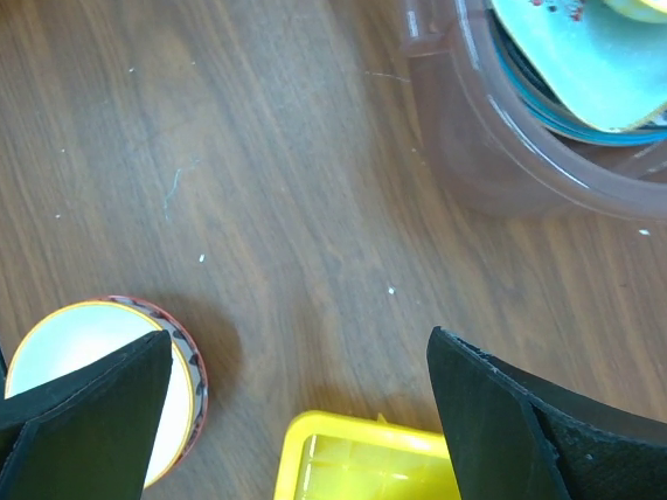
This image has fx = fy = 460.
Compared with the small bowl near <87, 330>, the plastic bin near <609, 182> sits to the right in the photo.
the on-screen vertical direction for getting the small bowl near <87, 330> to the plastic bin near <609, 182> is up
